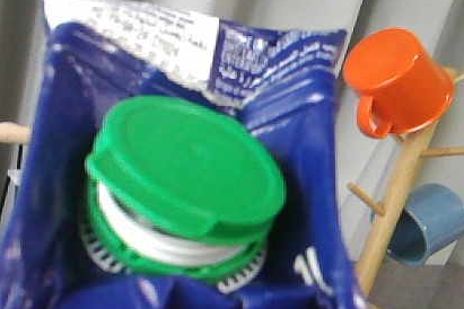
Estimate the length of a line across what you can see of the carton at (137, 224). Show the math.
Real size ≈ 4.3 cm
Endpoints: (7, 224), (339, 224)
Size in pixels = 339 - 7 = 332 px
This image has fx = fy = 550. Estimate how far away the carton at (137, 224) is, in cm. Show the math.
Distance from the camera = focal length · real size / size in pixels = 550 · 4.3 / 332 = 7.1 cm
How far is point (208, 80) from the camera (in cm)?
9.5
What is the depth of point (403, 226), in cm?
57.6
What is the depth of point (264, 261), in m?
0.084
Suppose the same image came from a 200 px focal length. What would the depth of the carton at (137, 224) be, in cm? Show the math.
Distance from the camera = focal length · real size / size in pixels = 200 · 4.3 / 332 = 2.6 cm
